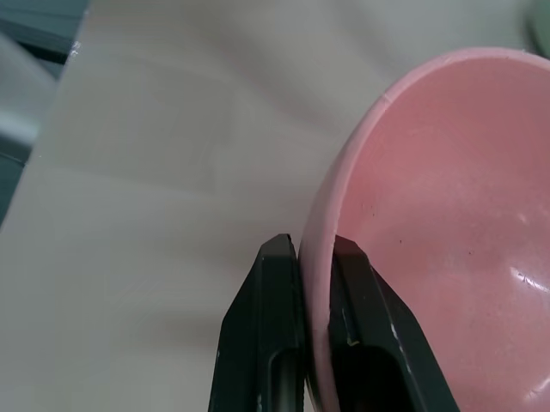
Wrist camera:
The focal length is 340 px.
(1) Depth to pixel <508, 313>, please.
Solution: Around 0.134 metres
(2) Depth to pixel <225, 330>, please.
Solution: Around 0.063 metres
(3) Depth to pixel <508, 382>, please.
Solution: Around 0.127 metres
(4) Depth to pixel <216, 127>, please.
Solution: Around 0.160 metres
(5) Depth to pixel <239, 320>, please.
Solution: Around 0.063 metres
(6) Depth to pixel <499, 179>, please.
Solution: Around 0.133 metres
